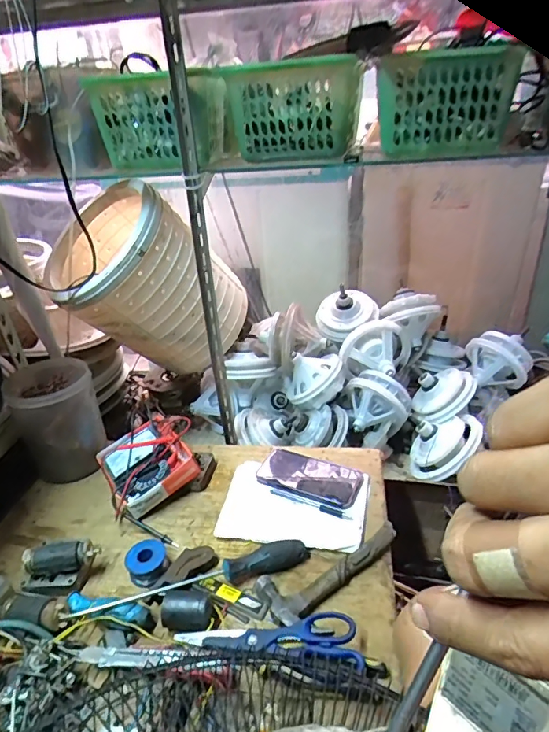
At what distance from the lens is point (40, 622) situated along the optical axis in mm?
548

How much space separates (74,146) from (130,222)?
0.770 ft

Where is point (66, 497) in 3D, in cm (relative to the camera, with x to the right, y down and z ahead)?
(-35.1, 22.2, 77.6)

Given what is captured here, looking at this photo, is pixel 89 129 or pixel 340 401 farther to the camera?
pixel 340 401

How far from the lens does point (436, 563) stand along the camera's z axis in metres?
0.846

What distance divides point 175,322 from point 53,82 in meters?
0.435

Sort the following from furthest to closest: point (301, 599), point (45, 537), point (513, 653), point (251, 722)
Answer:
point (45, 537) > point (301, 599) > point (251, 722) > point (513, 653)

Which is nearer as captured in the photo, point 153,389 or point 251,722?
point 251,722

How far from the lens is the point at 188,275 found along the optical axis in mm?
871

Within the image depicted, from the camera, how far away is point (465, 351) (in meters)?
1.112

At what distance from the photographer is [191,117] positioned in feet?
2.157

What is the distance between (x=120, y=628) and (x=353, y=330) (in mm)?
719

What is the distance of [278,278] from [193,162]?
744 millimetres

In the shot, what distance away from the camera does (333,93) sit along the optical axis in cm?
64.9

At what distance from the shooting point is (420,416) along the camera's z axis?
988mm

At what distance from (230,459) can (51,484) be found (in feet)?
1.025

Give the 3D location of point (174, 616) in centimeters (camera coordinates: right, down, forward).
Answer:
(-12.0, 30.0, 55.1)

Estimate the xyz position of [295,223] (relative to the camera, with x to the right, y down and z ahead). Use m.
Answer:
(0.058, -0.395, 1.280)

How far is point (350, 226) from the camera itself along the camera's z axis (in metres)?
1.251

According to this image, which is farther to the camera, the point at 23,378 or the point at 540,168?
the point at 540,168

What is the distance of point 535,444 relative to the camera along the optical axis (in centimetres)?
14.1

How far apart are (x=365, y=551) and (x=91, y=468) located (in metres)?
0.476

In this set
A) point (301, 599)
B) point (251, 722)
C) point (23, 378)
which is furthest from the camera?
point (23, 378)
